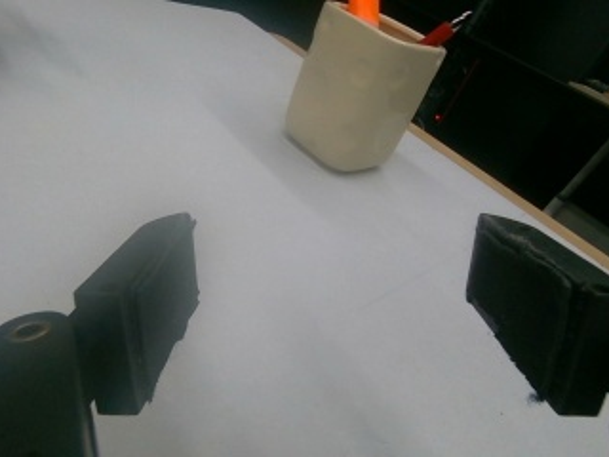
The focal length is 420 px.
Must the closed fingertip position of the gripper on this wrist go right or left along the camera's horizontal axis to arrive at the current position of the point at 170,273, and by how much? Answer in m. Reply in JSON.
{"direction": "left", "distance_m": 0.033}

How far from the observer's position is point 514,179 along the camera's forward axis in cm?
158.9

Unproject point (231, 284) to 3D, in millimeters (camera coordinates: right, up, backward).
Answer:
(-35, -27, -200)

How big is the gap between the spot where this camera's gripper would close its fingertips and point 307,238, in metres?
0.139

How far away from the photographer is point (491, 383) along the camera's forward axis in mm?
211

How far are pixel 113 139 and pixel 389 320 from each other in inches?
7.89

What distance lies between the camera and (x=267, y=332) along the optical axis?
18.6 cm

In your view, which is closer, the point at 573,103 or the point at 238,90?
the point at 238,90

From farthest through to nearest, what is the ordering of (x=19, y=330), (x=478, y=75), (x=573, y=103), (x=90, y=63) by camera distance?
1. (x=478, y=75)
2. (x=573, y=103)
3. (x=90, y=63)
4. (x=19, y=330)

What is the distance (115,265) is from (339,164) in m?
0.268

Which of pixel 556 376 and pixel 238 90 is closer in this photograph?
pixel 556 376

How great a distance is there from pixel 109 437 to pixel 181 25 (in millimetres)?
488

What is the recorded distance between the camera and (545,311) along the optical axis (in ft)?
0.244

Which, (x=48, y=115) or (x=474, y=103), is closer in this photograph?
(x=48, y=115)

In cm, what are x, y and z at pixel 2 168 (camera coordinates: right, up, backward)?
(-15.3, 3.0, -20.7)

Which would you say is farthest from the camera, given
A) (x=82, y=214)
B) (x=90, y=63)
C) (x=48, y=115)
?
(x=90, y=63)

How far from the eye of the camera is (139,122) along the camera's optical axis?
0.945ft

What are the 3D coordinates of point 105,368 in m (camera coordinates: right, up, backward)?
(-0.031, -0.022, -0.065)

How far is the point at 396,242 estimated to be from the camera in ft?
0.933

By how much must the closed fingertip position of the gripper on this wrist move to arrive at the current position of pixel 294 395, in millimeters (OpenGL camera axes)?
(-12, -61, -54)

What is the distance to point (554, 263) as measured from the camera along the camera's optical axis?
0.074 m

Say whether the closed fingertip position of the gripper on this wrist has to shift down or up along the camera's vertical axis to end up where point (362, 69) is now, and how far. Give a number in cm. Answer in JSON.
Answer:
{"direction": "up", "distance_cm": 11.5}

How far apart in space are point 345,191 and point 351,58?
9.5 centimetres

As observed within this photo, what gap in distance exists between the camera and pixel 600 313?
66mm

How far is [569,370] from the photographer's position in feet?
0.230

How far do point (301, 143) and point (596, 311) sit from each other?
290 mm

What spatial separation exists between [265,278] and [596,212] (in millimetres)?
1635
